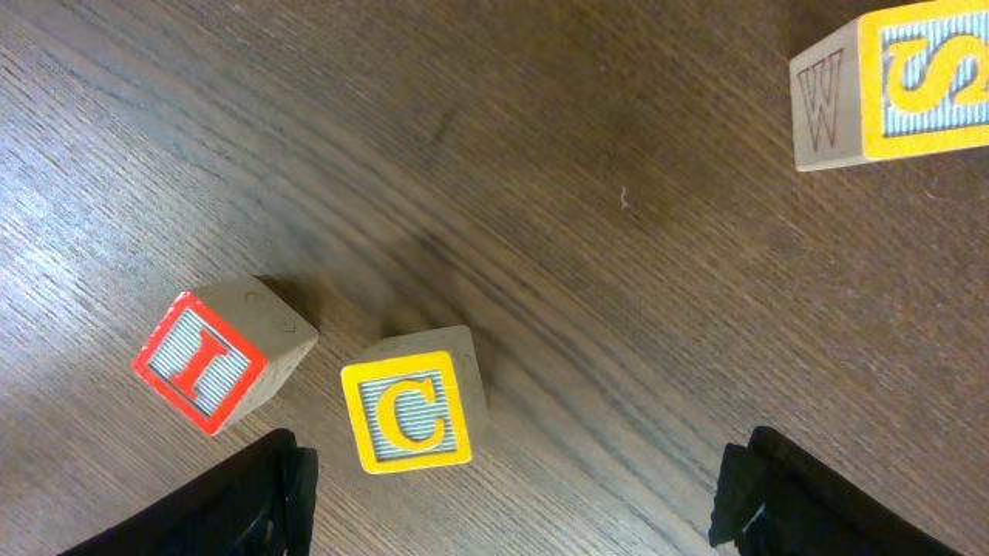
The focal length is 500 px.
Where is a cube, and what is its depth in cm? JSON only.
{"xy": [413, 391], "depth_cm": 12.4}
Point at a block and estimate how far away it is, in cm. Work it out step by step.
Position in the image: (232, 340)
Edge pixels: (173, 407), (271, 292)
Span in pixels = sqrt((271 - 173)^2 + (407 - 292)^2) = 151 px
Physical span: about 4.1 cm
Distance from the camera = focal length * physical span / span in pixels = 500 * 4.1 / 151 = 13.6 cm
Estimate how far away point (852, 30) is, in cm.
10.6
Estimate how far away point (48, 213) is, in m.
0.166
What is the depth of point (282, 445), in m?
0.083
